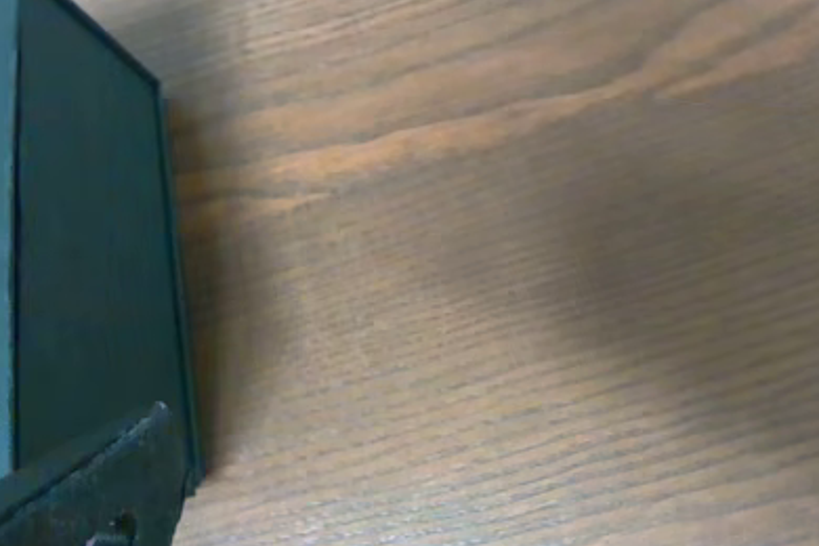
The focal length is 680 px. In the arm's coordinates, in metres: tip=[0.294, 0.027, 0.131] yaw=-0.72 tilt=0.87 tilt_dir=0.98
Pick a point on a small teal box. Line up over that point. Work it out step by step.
Small teal box: at (11, 311)
Going straight down, the gripper lands at: (571, 489)
Error right in the image: about -0.144 m
Error up in the image: about 0.041 m
Image right, in the arm's axes = (cos(yaw), sin(yaw)) = (cos(-0.72), sin(-0.72)) = (0.752, -0.659)
Image up, in the arm's axes = (-sin(yaw), cos(yaw)) = (0.659, 0.752)
Move = error right * image right + error up * image up = -0.144 * (0.752, -0.659) + 0.041 * (0.659, 0.752) = (-0.081, 0.126) m
New position = tip + move = (0.294, 0.027) + (-0.081, 0.126) = (0.213, 0.153) m
Length of the move = sqrt((-0.081)^2 + 0.126^2) = 0.150 m
Lined up already (within 0.02 m)? 0.150 >= 0.02, so no
